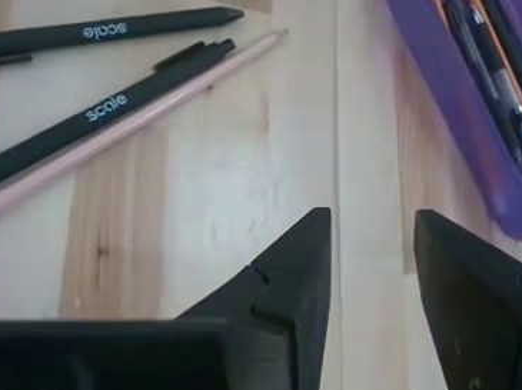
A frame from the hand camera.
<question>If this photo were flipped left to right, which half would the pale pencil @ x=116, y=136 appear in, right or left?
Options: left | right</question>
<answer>right</answer>
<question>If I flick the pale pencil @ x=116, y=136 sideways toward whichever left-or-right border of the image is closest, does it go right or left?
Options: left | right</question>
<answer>left</answer>
